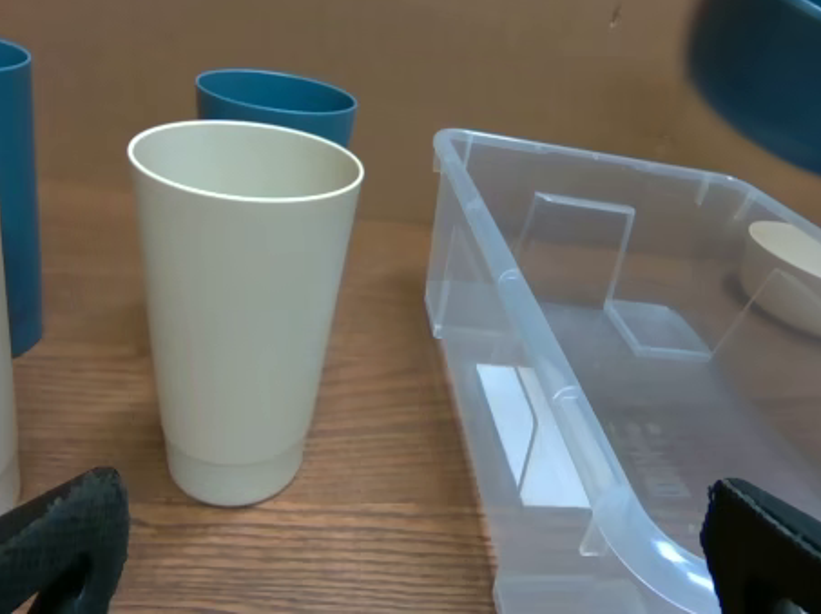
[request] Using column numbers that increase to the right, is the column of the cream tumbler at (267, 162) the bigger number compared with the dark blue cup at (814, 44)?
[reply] no
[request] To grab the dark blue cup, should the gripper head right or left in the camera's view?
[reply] right
